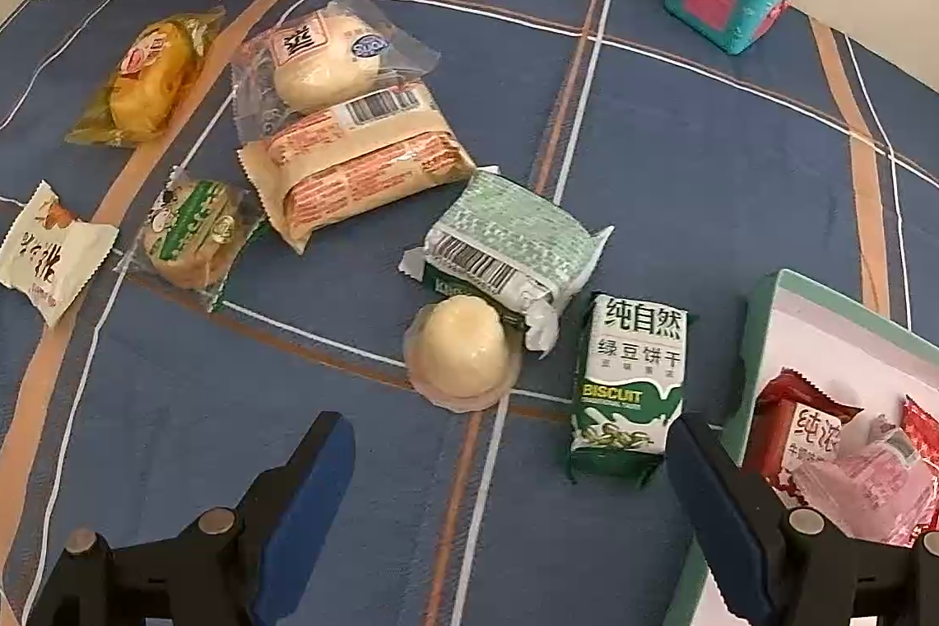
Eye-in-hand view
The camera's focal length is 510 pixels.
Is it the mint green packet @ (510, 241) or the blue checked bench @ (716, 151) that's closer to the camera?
the mint green packet
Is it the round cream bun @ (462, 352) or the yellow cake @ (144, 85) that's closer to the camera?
the round cream bun
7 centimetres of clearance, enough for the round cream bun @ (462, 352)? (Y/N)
Y
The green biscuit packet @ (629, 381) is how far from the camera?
approximately 19 centimetres
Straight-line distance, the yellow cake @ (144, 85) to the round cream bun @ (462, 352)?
approximately 23 centimetres
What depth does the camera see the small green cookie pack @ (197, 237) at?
approximately 19 centimetres
